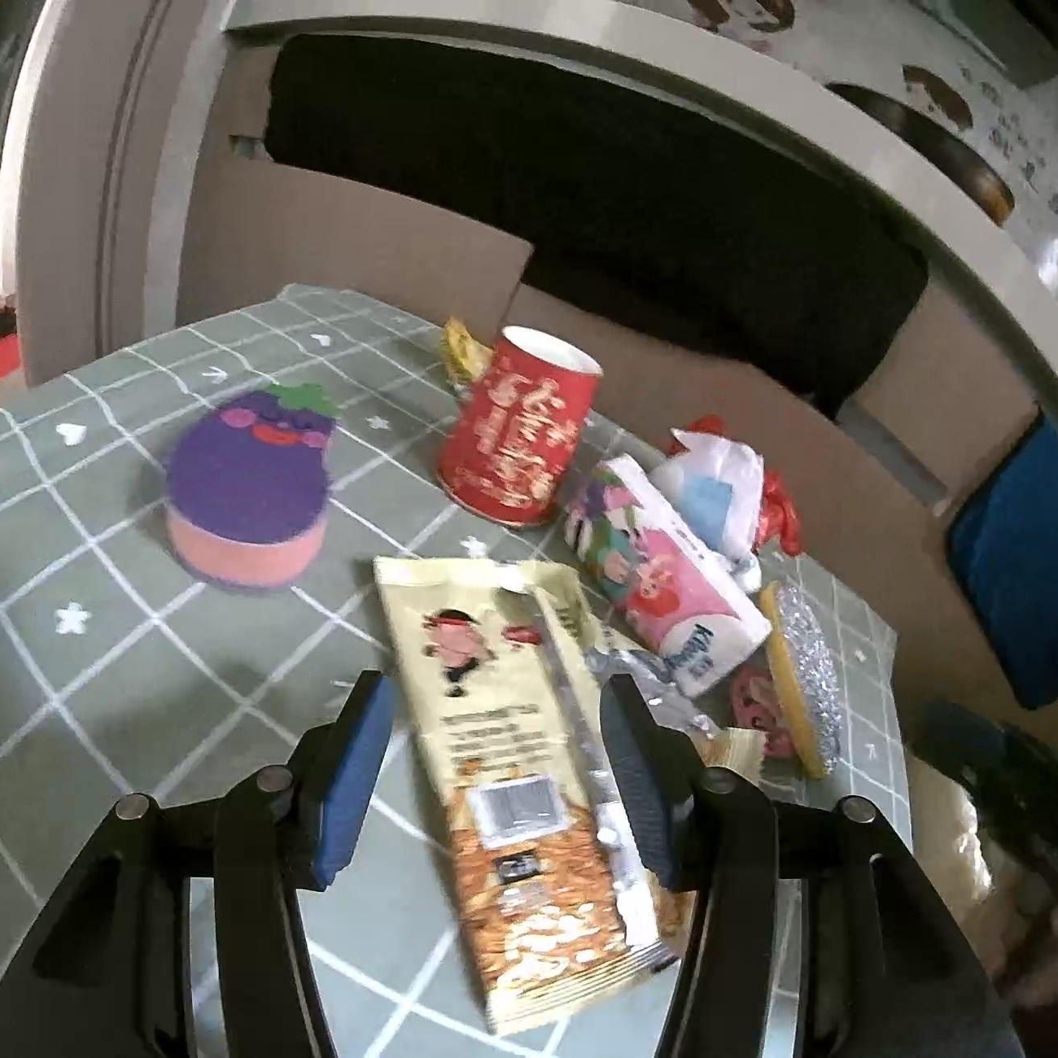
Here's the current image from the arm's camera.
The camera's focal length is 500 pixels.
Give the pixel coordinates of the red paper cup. 517,432
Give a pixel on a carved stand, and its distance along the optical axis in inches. no carved stand in view
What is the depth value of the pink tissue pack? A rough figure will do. around 8 inches
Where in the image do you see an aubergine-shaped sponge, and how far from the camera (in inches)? 248,497, 6 inches
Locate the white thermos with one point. not in this picture
